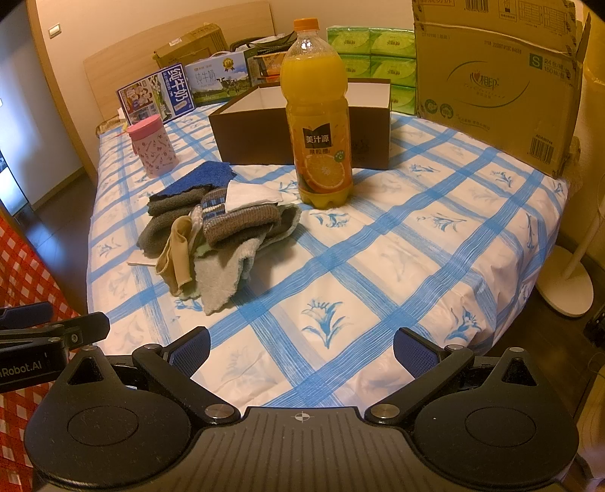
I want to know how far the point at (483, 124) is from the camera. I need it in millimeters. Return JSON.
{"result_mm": 492}
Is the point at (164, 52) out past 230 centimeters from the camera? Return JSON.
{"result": false}
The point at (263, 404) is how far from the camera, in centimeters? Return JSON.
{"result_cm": 23.6}
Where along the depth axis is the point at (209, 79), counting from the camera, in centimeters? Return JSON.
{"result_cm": 91.6}
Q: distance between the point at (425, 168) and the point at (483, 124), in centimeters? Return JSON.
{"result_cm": 23.9}
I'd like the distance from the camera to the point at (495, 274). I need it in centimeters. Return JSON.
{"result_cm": 29.3}
